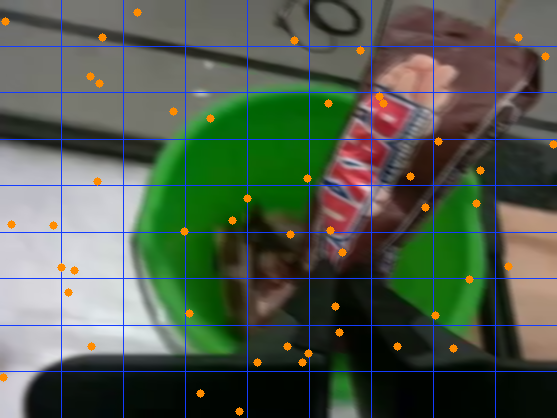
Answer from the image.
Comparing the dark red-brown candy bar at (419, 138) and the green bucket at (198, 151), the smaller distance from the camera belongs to the dark red-brown candy bar.
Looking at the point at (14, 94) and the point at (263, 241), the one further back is the point at (14, 94).
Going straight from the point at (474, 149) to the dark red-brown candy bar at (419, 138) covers 13 mm.
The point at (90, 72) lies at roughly 1473 mm from the camera.
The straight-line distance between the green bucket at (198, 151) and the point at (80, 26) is 1747 mm.
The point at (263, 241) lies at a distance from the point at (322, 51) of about 1658 mm.
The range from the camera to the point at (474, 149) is 87 mm.
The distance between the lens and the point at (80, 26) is 1601 mm.
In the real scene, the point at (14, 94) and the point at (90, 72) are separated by 259 mm, point to point.
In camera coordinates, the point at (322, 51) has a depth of 1711 mm.
